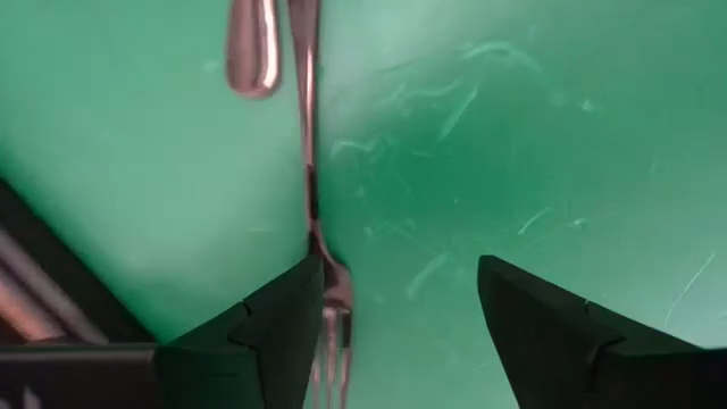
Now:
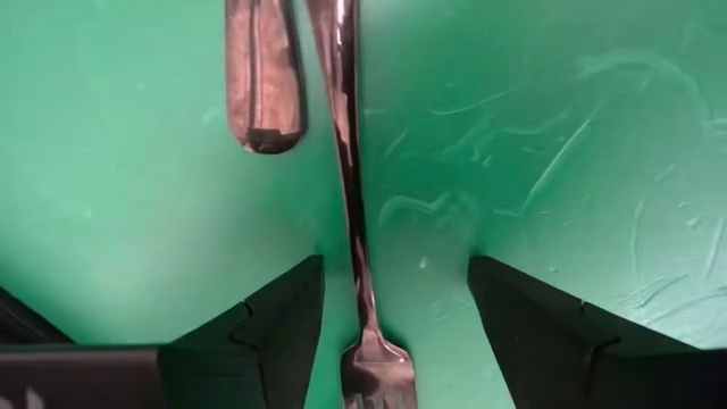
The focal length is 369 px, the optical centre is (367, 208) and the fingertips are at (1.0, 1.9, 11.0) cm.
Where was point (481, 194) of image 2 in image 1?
[401, 141]
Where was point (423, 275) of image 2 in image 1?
[360, 205]
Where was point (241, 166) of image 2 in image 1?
[231, 109]
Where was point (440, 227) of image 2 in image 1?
[373, 161]
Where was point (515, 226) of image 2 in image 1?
[426, 164]
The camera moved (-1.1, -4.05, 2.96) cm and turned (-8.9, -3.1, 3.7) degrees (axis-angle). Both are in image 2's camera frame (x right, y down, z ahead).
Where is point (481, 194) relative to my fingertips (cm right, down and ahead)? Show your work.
In image 1: (401, 141)
Lens distortion: small
Corrected for the turn = (401, 141) rotated by (8.9, 3.1, -3.7) degrees = (417, 76)
Parallax in y = 76 − 194 = -118 px
Pixels from centre = 76 − 208 = -132 px
Depth = (focal length × move down − pixels from centre × move ahead) / parallax = (369 × (-4.05) − (-132) × 2.96) / (-118) = (-1494.45 − (-390.72)) / (-118) = -1103.73 / (-118) = 9.4 cm
Right of the camera = (x − centre x) × depth / focal length = (481 − 367) × 9.4 / 369 = 2.9 cm
Down from the camera = (y − centre y) × depth / focal length = (194 − 208) × 9.4 / 369 = -0.4 cm
From the fingertips = (right, down, depth) − fingertips = (2.9, -0.4, 9.4) − (1.0, 1.9, 11.0) = (1.9, -2.3, -1.6) cm
Between the fingers? no
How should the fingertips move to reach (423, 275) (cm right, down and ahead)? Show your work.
In image 1: (360, 205)
Lens distortion: small
Corrected for the turn = (360, 205) rotated by (8.9, 3.1, -3.7) degrees = (378, 147)
Parallax in y = 147 − 275 = -128 px
Pixels from centre = 147 − 208 = -61 px
Depth = (focal length × move down − pixels from centre × move ahead) / parallax = (369 × (-4.05) − (-61) × 2.96) / (-128) = (-1494.45 − (-180.56)) / (-128) = -1313.89 / (-128) = 10.3 cm
Right of the camera = (x − centre x) × depth / focal length = (423 − 367) × 10.3 / 369 = 1.6 cm
Down from the camera = (y − centre y) × depth / focal length = (275 − 208) × 10.3 / 369 = 1.9 cm
From the fingertips = (right, down, depth) − fingertips = (1.6, 1.9, 10.3) − (1.0, 1.9, 11.0) = (0.6, 0.0, -0.7) cm
Between the fingers? yes
